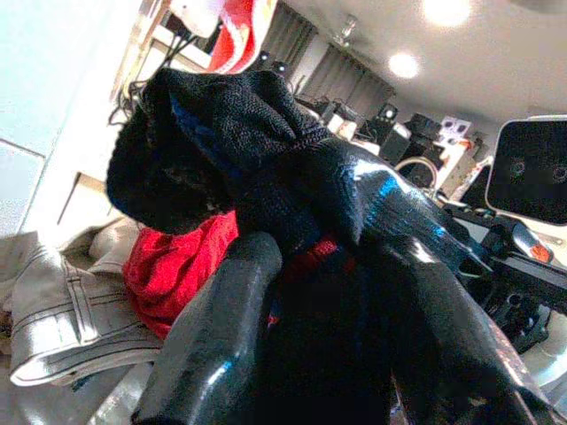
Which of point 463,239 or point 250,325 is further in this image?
point 463,239

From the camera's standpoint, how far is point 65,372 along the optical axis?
0.275m

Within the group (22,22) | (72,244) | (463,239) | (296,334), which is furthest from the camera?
(72,244)

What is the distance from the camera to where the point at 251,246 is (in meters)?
0.088

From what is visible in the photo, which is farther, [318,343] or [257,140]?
[257,140]

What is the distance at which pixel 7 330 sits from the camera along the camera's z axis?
30.3cm

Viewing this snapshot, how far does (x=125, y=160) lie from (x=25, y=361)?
0.708ft

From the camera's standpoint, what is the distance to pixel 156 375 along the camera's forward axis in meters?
0.059

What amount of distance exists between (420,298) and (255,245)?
0.131 feet

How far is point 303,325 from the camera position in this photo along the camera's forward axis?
84 millimetres

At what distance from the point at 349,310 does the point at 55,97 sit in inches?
11.93

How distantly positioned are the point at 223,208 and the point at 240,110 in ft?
0.117

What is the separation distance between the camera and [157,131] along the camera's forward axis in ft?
0.394

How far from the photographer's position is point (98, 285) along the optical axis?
0.295 meters

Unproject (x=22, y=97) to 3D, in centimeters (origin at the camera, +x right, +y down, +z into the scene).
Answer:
(-20.3, -9.1, 27.4)

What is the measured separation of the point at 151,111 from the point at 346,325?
0.298 ft

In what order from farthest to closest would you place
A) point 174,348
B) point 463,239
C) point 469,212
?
point 469,212 > point 463,239 > point 174,348

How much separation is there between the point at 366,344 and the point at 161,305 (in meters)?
0.224

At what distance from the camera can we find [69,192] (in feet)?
1.730

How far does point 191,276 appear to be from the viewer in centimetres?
27.3

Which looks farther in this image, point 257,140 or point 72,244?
point 72,244

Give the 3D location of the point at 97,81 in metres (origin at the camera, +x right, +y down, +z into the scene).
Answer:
(-0.158, -0.112, 0.297)

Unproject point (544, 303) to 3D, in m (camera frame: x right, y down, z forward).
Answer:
(0.086, 0.029, 0.119)
